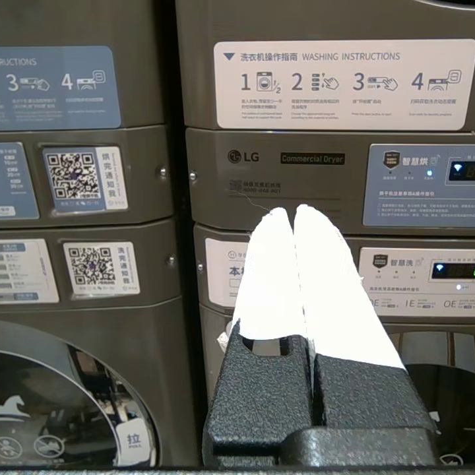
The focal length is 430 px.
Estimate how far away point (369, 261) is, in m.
0.564
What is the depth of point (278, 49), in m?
0.468
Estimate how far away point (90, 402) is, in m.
0.734
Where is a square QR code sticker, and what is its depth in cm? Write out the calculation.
Position in the image: (101, 261)
Edges: (69, 270), (136, 266)
Span in the image = sqrt((136 - 69)**2 + (270 - 266)**2) = 67 px
Physical span ~ 9.7 cm
Distance = focal length * physical span / span in the image = 430 * 9.7 / 67 = 62.3 cm
